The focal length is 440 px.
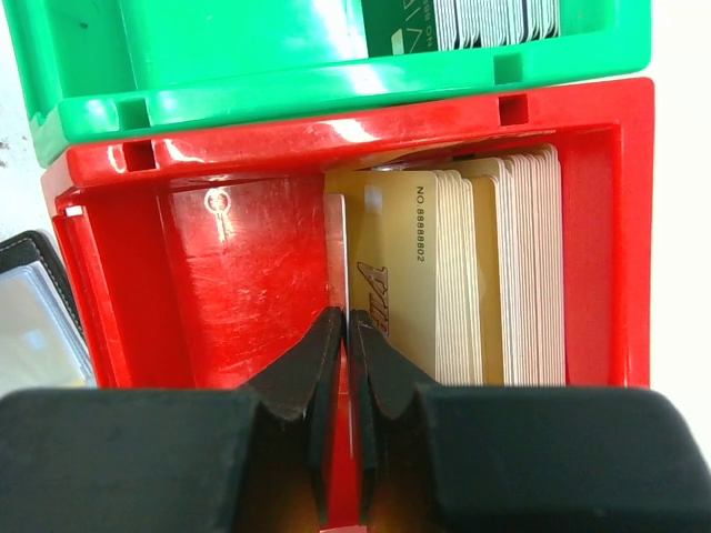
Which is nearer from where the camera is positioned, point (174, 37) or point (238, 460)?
point (238, 460)

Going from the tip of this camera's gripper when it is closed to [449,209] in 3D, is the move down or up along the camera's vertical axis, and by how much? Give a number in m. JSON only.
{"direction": "up", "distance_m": 0.037}

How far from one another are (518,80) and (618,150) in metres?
0.030

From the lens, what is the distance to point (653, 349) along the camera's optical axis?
200 mm

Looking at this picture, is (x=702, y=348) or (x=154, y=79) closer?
(x=154, y=79)

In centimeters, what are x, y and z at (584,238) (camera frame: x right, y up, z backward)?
(6.6, 0.8, -12.4)

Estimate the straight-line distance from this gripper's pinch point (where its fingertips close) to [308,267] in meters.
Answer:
0.045

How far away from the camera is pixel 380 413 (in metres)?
0.062

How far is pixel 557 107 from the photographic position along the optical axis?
0.103 meters

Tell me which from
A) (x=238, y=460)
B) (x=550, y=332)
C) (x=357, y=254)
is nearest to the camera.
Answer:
(x=238, y=460)

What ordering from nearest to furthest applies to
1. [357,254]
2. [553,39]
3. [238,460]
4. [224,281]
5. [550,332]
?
[238,460]
[553,39]
[550,332]
[357,254]
[224,281]

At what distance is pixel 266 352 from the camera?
19.3 centimetres

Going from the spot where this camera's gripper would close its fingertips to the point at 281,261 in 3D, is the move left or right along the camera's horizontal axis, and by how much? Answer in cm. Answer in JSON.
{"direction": "left", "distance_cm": 2.7}

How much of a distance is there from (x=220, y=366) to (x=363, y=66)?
0.471 feet

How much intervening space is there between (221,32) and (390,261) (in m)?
0.112

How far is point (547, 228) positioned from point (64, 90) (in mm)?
155

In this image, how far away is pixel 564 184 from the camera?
5.14 inches

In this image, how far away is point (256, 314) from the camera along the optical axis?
19.0cm

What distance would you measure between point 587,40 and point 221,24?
5.25 inches

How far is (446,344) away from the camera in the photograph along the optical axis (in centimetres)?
15.1

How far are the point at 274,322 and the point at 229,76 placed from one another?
4.06 inches

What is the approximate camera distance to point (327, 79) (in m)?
0.102

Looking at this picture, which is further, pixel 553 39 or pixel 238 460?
pixel 553 39

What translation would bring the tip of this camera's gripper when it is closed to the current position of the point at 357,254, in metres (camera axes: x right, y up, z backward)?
(0.004, 0.023, -0.017)

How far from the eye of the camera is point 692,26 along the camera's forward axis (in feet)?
0.575

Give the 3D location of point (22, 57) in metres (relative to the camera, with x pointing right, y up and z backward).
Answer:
(-0.105, 0.066, -0.138)

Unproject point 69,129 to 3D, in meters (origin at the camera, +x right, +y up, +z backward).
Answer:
(-0.067, 0.032, -0.102)
